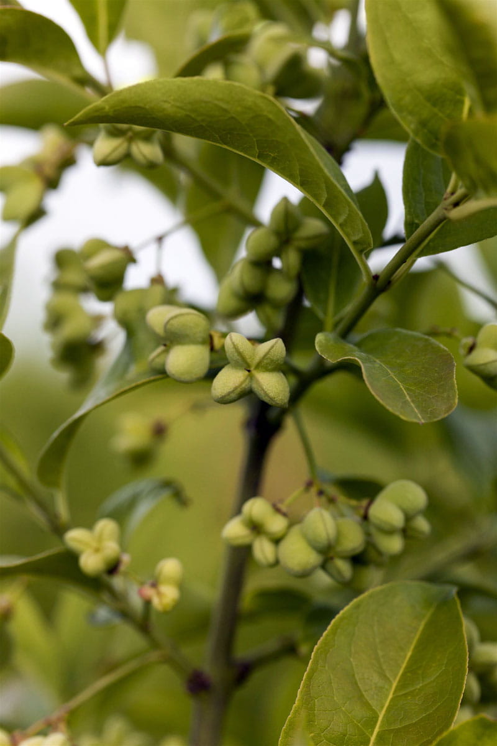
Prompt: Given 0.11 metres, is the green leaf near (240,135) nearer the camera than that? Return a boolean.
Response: false

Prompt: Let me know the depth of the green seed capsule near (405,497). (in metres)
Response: 0.235 metres

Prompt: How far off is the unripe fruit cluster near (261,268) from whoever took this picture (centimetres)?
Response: 23.3 centimetres

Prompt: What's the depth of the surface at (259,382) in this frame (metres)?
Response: 0.211 metres

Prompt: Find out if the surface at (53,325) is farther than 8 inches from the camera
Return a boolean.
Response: true

